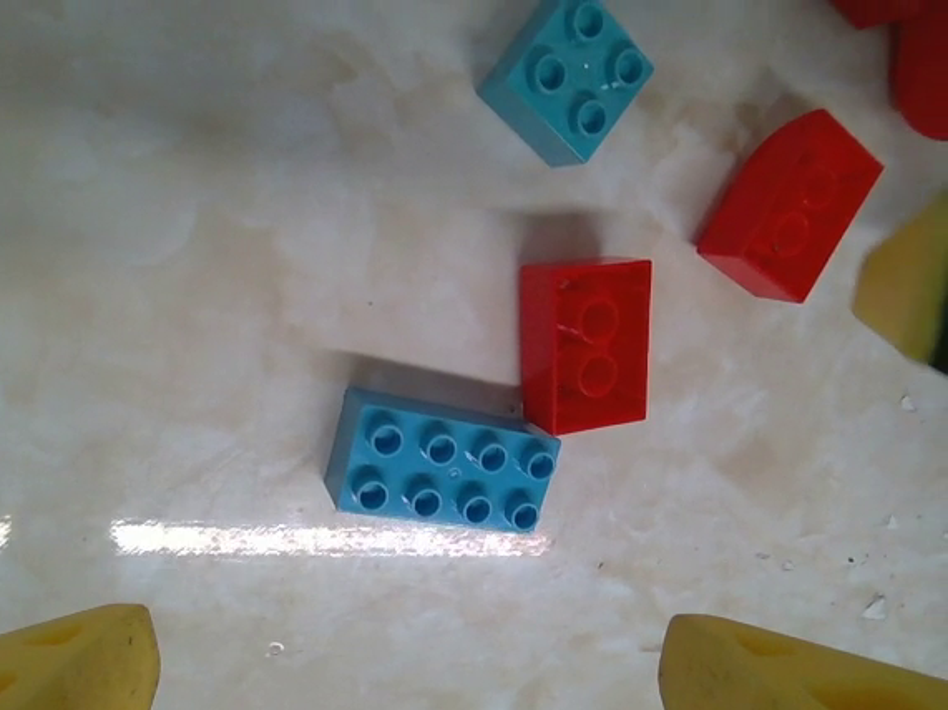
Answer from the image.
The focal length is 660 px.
If the long blue brick at 442,460 is towed to the left on screen, is it being pulled toward the two-stud red brick at 586,345?
no
Which way, left or right, would the long blue brick at 442,460 travel in the picture if someone kicked it straight at the two-stud red brick at 586,345?
right
